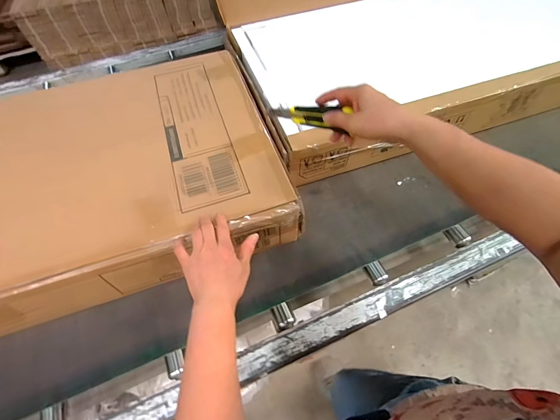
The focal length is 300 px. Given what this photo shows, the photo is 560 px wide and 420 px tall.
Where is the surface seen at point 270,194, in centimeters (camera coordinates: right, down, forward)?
(-1.8, -2.8, 51.5)

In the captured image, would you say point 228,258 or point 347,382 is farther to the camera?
point 347,382

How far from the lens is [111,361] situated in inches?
20.21

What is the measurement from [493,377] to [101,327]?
140.2cm

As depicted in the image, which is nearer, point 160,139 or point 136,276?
point 136,276

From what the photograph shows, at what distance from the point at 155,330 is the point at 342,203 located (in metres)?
0.446

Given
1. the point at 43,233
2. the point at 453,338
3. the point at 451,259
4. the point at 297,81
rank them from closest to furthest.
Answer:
the point at 43,233, the point at 451,259, the point at 297,81, the point at 453,338

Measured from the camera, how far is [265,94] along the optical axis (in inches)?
26.90

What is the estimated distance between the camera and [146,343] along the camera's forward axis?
53.6cm

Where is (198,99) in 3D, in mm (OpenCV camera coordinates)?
(-185, -249, 653)

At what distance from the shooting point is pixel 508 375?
4.079 feet

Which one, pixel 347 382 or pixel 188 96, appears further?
pixel 347 382

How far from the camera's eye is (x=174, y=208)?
50.7cm

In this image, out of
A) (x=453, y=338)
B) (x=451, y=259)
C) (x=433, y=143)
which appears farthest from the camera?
(x=453, y=338)

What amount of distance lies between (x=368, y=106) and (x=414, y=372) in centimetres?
127.3

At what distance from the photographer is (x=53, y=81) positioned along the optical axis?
3.051 feet

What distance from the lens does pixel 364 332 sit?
1.372 m

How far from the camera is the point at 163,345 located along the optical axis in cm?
53.7

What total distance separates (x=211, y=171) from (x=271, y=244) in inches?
7.08

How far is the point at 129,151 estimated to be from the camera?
0.589 m

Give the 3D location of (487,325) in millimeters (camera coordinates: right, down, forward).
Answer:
(883, 488, 1361)

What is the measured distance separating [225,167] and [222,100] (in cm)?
19.4

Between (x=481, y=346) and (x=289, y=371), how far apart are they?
79.4cm
